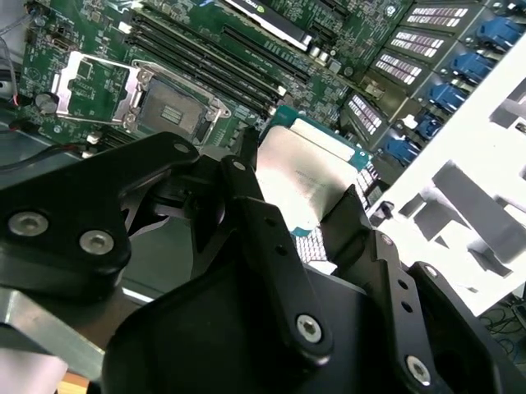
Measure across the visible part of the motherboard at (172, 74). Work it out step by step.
Actual span: about 32.6 cm
Opposite edges: (21, 74), (363, 74)
Span in the image = 363 - 21 = 342 px
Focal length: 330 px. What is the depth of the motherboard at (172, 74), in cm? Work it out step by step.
Distance from the camera = focal length * actual span / span in the image = 330 * 32.6 / 342 = 31.5 cm
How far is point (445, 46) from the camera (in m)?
0.199
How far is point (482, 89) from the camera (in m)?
0.164
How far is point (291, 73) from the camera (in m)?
0.296
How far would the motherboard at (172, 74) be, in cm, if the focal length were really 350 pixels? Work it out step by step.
Distance from the camera = focal length * actual span / span in the image = 350 * 32.6 / 342 = 33.4 cm
